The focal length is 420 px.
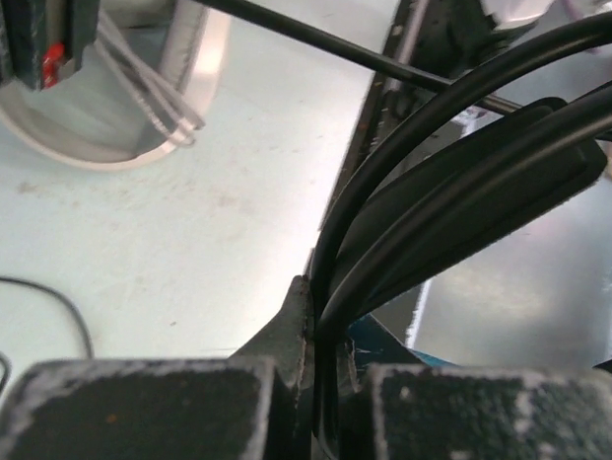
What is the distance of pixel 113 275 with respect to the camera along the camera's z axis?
1.310ft

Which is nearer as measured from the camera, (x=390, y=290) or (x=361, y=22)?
(x=390, y=290)

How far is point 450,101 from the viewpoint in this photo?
0.089 m

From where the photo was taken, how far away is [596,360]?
1.936 ft

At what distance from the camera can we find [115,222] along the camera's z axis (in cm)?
40.5

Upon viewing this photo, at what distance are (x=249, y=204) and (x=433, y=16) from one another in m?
0.330

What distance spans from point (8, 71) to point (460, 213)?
0.502 ft

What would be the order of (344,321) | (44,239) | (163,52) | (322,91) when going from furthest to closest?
(322,91)
(44,239)
(163,52)
(344,321)

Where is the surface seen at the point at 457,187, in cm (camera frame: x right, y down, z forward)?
(2.8, -0.8, 7.6)

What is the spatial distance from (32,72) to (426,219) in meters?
0.140

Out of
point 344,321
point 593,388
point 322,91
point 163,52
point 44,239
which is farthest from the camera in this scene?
point 322,91

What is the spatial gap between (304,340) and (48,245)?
372 mm

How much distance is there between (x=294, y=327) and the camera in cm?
9.5

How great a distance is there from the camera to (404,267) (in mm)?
88

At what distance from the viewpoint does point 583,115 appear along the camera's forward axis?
65 millimetres

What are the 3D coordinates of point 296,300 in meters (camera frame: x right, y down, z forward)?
(-0.002, 0.019, 0.114)

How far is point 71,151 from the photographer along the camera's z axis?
1.186 feet

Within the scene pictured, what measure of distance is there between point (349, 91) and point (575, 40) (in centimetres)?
44.7

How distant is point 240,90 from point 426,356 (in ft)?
1.175

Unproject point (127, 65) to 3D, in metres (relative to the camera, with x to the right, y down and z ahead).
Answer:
(-0.143, -0.132, 0.350)

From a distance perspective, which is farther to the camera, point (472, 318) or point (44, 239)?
point (472, 318)

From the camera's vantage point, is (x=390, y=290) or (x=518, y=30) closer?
(x=390, y=290)

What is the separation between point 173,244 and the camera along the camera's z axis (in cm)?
42.0
